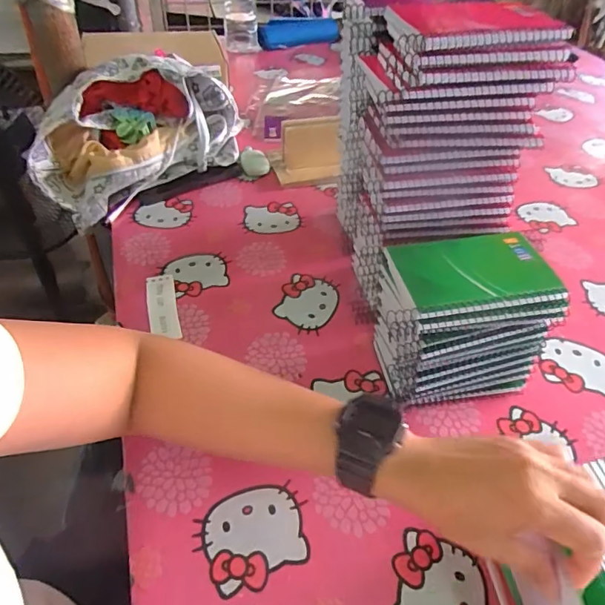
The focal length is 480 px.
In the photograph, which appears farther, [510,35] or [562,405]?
[562,405]

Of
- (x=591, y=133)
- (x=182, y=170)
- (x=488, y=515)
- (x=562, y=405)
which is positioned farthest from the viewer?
(x=591, y=133)

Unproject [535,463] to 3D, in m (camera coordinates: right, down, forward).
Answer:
(0.133, 0.092, 0.274)

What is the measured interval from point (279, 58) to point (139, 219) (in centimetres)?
68.9

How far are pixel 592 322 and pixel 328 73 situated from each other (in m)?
0.78

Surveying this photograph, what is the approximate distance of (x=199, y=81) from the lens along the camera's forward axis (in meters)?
0.70

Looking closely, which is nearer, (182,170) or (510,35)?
(510,35)

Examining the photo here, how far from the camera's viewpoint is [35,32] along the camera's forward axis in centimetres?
65.1

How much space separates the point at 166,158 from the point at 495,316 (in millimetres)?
514

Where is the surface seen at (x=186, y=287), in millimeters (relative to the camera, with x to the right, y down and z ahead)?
(-138, -18, 574)

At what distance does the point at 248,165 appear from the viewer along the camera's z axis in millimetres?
747

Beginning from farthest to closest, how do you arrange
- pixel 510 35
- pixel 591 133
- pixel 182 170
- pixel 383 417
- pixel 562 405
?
pixel 591 133
pixel 182 170
pixel 562 405
pixel 510 35
pixel 383 417

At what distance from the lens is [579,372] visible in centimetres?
50.9

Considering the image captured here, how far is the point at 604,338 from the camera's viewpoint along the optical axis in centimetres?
54.1

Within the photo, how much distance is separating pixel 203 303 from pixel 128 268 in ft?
0.38

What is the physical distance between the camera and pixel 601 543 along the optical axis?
25.2cm

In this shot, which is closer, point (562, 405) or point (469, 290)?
point (469, 290)

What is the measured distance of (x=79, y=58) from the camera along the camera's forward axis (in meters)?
0.69

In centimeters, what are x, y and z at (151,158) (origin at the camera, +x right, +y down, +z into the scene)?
(-21.0, -20.1, 66.9)

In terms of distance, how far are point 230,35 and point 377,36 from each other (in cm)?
85.9

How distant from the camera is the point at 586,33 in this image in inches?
55.37

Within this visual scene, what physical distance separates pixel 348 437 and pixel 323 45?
3.761 ft

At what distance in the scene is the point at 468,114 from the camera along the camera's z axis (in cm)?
41.2
